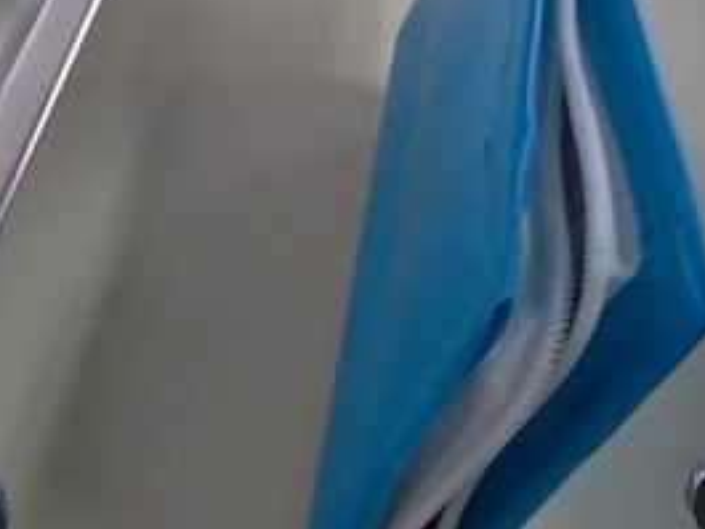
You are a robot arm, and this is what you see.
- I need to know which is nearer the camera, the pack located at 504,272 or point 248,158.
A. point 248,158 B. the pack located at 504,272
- B
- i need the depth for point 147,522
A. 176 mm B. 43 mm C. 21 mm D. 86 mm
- A
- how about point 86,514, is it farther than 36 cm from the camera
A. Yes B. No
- B
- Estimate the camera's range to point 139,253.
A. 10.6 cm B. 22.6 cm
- B
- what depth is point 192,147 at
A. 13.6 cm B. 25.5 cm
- B
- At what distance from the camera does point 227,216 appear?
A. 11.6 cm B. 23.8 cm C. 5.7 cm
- B
